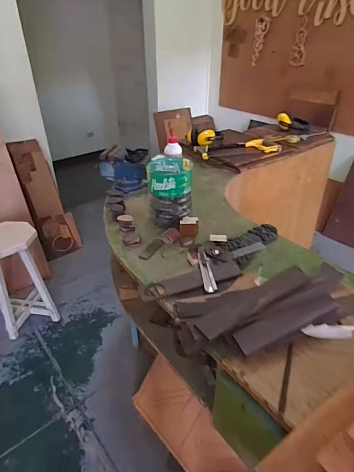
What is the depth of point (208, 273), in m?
0.84
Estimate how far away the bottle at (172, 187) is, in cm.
105.5
